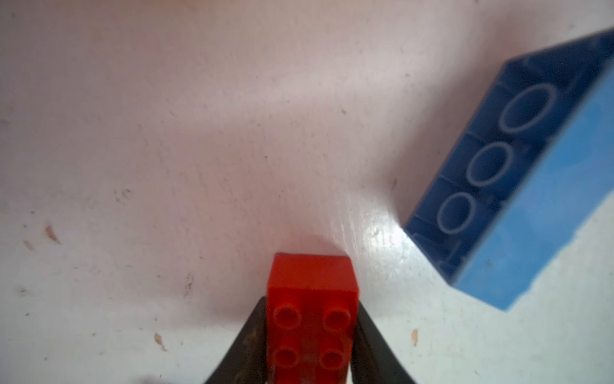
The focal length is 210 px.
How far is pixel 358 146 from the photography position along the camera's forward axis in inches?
3.07

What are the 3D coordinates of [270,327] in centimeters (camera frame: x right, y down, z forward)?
(-1.4, 4.5, 7.5)

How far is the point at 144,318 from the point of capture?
10.1 centimetres

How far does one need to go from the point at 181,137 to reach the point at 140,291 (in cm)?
7.0

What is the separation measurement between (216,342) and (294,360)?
5.0cm

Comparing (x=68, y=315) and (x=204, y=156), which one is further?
(x=68, y=315)

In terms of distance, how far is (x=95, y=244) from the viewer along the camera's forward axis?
90mm

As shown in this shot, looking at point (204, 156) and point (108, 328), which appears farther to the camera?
point (108, 328)

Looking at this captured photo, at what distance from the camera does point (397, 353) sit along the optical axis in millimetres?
105

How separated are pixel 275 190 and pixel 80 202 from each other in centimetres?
7.8

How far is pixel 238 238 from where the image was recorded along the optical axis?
89 mm

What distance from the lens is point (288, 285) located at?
7.3cm

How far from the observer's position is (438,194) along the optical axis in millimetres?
77

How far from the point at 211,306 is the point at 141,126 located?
0.076 m

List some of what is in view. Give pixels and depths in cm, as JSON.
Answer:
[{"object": "red brick", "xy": [310, 292], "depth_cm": 7.2}]

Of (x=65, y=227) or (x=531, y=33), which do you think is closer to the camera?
(x=531, y=33)

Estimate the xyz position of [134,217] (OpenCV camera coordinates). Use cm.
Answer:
(-7.1, 1.1, 8.7)

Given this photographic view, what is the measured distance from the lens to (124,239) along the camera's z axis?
90mm
